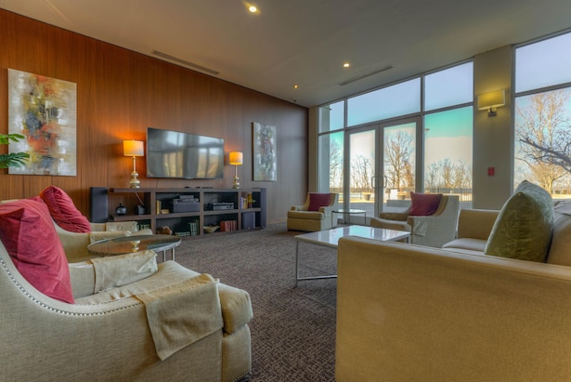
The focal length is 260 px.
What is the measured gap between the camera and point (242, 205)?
17.1ft

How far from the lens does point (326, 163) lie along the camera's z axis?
6.74 meters

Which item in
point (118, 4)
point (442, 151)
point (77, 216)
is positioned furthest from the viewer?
point (442, 151)

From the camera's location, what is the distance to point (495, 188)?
3.97m

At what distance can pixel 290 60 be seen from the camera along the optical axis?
4383 mm

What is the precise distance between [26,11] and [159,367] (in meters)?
4.61

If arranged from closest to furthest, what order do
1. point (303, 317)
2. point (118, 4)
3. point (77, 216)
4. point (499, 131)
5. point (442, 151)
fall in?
point (303, 317)
point (77, 216)
point (118, 4)
point (499, 131)
point (442, 151)

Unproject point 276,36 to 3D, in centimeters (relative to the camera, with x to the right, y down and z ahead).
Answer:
(-13, -219, 365)

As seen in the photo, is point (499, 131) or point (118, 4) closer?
point (118, 4)

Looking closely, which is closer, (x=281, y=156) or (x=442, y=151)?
(x=442, y=151)

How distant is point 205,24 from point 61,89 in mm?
2203

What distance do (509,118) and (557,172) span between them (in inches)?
38.8

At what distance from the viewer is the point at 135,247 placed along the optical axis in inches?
74.9

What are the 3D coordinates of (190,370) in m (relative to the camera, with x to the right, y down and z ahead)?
(-0.35, 0.67, 0.96)

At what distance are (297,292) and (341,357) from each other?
114 cm

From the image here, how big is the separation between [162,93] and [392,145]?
4.54 m

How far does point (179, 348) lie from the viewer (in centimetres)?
91

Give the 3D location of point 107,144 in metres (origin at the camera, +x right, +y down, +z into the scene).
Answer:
(-2.73, -0.71, 3.98)

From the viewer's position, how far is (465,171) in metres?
4.36

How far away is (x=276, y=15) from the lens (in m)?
3.20

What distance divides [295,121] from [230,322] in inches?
240

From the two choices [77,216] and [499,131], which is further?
[499,131]

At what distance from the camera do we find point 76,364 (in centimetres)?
75
